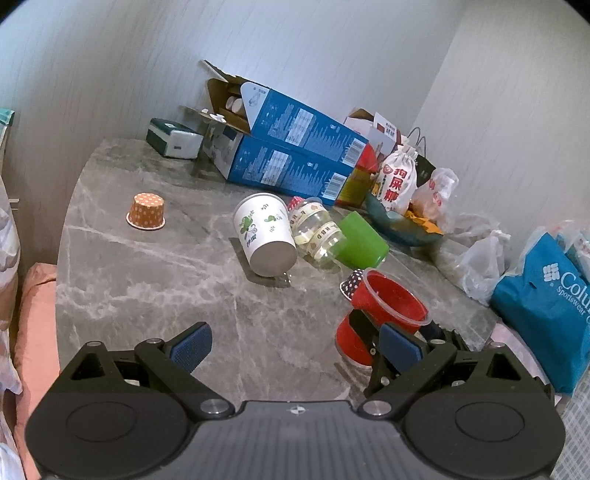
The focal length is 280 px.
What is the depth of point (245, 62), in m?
0.59
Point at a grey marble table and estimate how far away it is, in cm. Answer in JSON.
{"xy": [148, 281], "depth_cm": 21.8}
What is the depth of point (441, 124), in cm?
96.3
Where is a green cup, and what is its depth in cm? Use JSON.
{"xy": [360, 242], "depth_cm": 40.6}
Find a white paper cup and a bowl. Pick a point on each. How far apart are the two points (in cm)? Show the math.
White paper cup: at (266, 236), depth: about 27.7 cm
Bowl: at (402, 229), depth: about 63.7 cm
Offset in the image plane: about 29.8 cm
Depth offset = 63.7 - 27.7 = 36.0 cm
Total distance = sqrt(offset in the image plane^2 + depth offset^2) = sqrt(29.8^2 + 36.0^2) = 46.7 cm
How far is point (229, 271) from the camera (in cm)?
28.4
